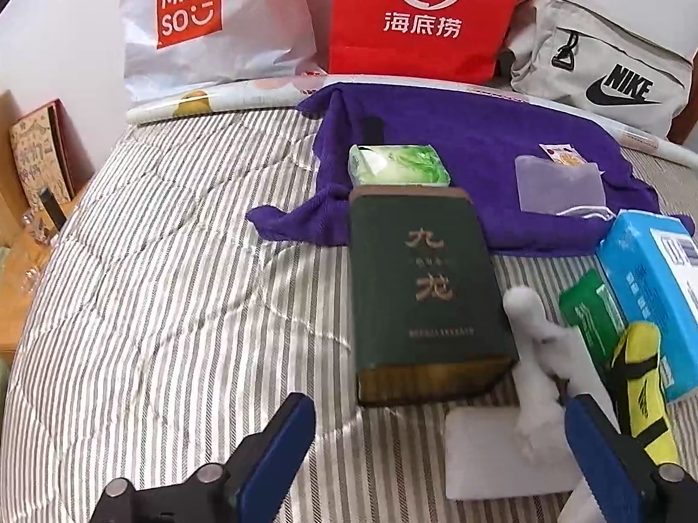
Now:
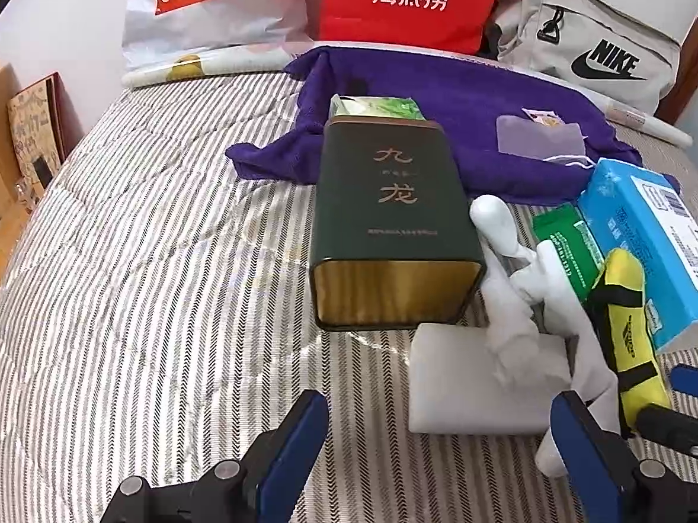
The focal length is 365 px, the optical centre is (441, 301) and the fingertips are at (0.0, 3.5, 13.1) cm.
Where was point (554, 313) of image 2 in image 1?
[577, 389]
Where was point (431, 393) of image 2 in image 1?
[467, 470]
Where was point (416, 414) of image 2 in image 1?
[453, 486]
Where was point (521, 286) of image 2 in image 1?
[547, 364]
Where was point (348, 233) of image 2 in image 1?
[388, 334]
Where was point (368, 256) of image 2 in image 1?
[410, 361]
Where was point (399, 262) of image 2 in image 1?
[439, 363]
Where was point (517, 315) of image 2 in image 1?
[545, 402]
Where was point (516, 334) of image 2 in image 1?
[544, 421]
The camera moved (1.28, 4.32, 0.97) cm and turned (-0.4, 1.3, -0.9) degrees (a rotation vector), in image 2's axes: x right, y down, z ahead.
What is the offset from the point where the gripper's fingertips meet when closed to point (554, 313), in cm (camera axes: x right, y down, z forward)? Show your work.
Match in image 1: (577, 389)
Lens distortion: too large to triangulate
Depth by eye: about 16.6 cm
Right of the camera: about 5.3 cm
Down from the camera: about 0.6 cm
From the fingertips = (right, down, depth) - fingertips = (5.3, 0.6, 16.6) - (0.0, 3.5, 13.1) = (5.3, -2.9, 3.5) cm
Is that point where the fingertips would close? no
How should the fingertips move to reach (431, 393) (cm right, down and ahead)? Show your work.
Match in image 1: (467, 470)
Lens distortion: too large to triangulate
Depth by eye: about 15.8 cm
Right of the camera = (x - centre x) * depth / focal length = (431 - 441) * 15.8 / 365 = -0.4 cm
Down from the camera = (y - centre y) * depth / focal length = (393 - 301) * 15.8 / 365 = 4.0 cm
From the fingertips = (right, down, depth) - fingertips = (-0.4, 4.0, 15.8) - (0.0, 3.5, 13.1) = (-0.4, 0.5, 2.7) cm
Is that point where the fingertips would close? no
